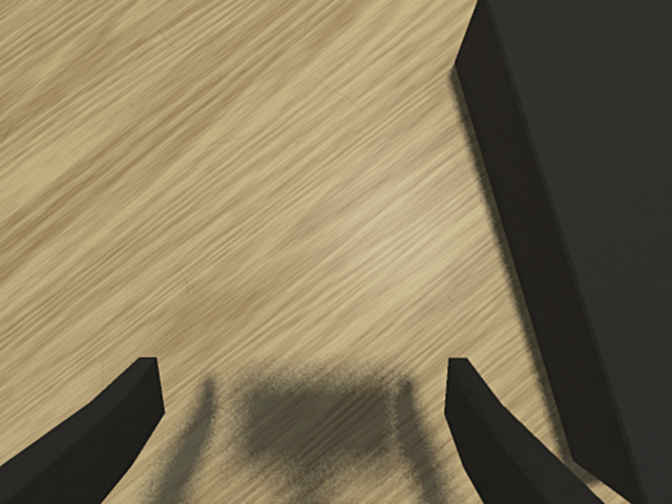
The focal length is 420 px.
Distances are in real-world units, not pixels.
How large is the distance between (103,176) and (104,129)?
21 mm

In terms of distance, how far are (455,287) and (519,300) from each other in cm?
2.5

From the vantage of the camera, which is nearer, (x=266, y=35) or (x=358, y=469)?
(x=358, y=469)

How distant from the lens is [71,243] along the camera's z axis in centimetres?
17.6

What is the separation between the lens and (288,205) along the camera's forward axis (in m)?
0.172

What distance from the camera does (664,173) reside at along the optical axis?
0.122m

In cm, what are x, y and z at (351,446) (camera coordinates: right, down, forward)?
(0.6, 7.4, 15.8)

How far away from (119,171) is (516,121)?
15.7cm

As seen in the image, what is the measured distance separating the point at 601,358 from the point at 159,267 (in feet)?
0.522

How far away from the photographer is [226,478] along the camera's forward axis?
0.524 feet

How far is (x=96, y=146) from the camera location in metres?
0.181

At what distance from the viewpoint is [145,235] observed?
0.174 metres

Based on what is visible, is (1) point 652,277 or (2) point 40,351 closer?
(1) point 652,277

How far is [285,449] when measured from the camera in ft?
0.524

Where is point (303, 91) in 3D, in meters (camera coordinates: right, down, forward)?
(-0.014, -0.068, 0.178)

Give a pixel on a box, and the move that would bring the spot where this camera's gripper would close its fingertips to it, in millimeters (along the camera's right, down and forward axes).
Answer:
[587,212], offset (82, -44, 20)

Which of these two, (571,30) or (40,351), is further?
(40,351)

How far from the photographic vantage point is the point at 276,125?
177 mm
